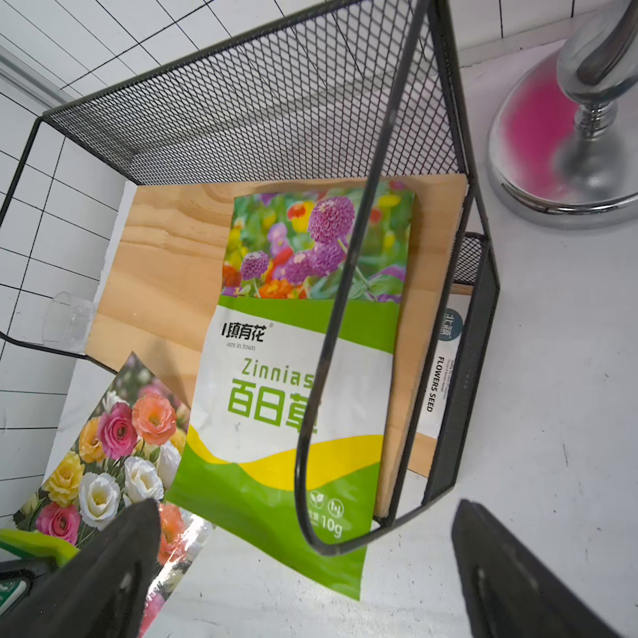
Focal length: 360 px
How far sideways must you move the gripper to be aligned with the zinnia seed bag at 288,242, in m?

0.013 to the left

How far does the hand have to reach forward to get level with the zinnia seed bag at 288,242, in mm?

139

